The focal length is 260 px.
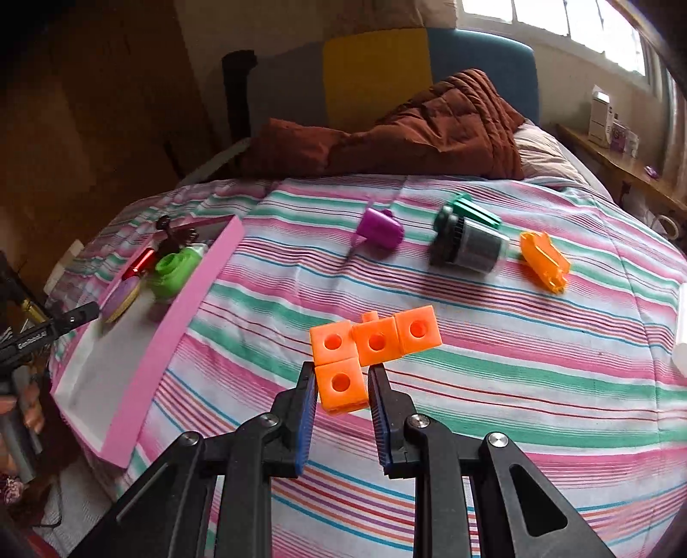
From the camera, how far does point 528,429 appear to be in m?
0.123

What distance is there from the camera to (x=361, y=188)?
347mm

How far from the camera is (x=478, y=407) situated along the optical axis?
0.469ft

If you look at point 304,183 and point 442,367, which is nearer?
point 442,367

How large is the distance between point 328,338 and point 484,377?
0.115 metres

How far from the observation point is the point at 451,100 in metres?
0.353

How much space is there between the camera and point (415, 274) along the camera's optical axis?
0.752 ft

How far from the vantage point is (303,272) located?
0.806ft

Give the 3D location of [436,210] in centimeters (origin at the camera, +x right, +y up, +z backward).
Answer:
(11.2, 10.7, -28.8)

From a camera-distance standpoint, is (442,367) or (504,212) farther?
(504,212)

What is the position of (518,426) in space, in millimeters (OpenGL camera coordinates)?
(113, -81, -127)

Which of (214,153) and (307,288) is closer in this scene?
(307,288)

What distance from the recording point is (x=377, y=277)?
23.3 cm

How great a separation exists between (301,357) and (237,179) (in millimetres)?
451

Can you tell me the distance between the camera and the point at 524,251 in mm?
218

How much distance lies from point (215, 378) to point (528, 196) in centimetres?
43.0

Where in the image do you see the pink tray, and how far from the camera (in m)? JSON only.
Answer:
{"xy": [172, 339], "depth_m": 0.197}

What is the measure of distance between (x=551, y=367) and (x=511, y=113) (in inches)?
22.88
